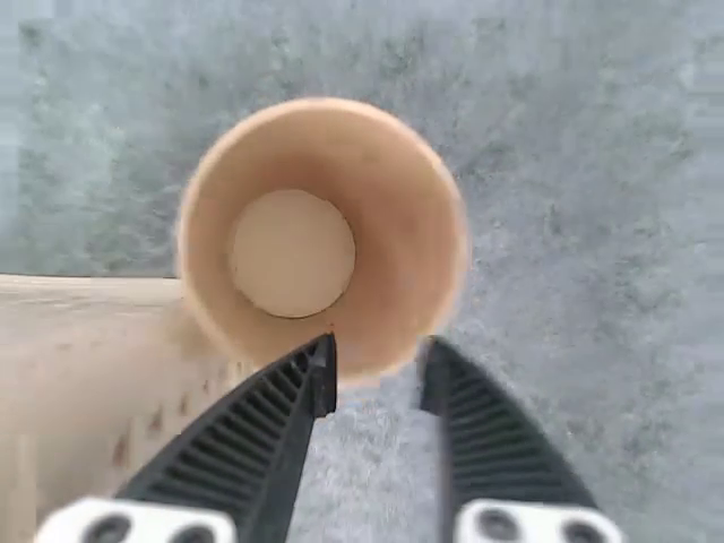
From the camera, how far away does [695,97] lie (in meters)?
0.215

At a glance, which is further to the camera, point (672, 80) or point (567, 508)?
point (672, 80)

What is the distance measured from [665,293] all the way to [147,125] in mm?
243

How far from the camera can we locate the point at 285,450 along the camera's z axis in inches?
3.82

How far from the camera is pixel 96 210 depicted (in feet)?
0.803

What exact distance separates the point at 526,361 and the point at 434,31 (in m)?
0.150

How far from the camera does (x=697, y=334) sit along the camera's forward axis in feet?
0.718

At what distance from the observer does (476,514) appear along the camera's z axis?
7.6cm

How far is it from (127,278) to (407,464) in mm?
156

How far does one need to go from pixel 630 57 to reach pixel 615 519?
0.201 metres

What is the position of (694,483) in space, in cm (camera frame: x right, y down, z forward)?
(14.7, 9.5, 22.3)

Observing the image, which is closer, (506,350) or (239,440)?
(239,440)

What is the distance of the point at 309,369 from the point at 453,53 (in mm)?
166

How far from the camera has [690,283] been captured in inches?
8.59

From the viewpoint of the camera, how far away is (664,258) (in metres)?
0.219

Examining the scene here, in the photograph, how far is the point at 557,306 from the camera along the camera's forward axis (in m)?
0.225

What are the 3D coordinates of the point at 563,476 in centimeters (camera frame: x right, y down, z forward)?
(3.5, 3.5, 8.7)

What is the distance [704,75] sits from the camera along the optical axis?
8.43 inches

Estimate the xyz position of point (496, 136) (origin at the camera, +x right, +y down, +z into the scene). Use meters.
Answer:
(0.060, -0.057, 0.224)

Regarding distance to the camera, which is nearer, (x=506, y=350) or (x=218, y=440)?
(x=218, y=440)

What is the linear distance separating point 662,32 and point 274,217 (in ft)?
0.599
